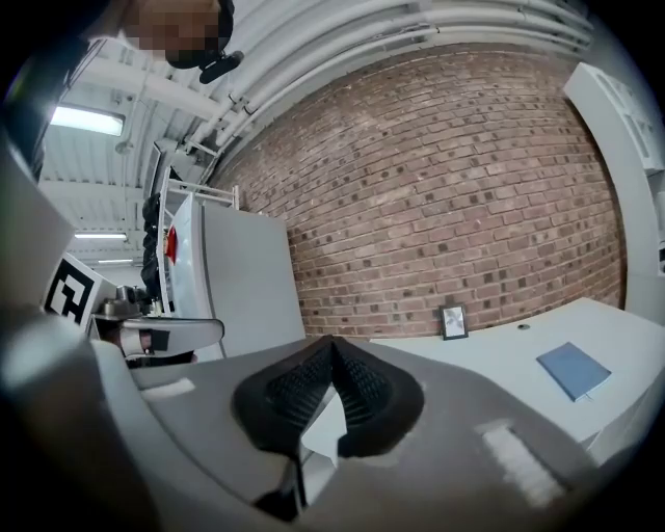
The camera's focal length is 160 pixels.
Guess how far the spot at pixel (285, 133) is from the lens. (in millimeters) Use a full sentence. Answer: The spot at pixel (285, 133) is at a depth of 990 millimetres.
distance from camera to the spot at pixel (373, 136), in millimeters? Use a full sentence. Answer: The photo places the spot at pixel (373, 136) at a depth of 701 millimetres.
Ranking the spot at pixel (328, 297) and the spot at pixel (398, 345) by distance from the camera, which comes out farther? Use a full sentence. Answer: Seen from the camera, of the spot at pixel (328, 297) and the spot at pixel (398, 345) the further one is the spot at pixel (328, 297).
